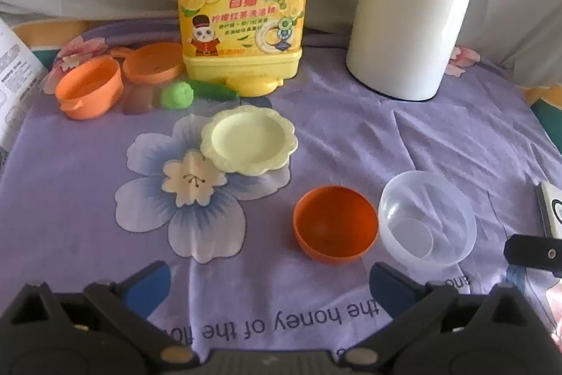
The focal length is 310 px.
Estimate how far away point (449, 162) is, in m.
0.320
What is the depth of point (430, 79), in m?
0.368
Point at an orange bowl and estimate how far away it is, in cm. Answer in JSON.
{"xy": [334, 219], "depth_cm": 25.7}
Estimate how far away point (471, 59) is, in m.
0.455
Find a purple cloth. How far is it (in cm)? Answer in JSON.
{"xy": [53, 228], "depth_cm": 25.5}
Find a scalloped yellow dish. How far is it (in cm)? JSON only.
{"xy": [250, 140], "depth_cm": 32.4}
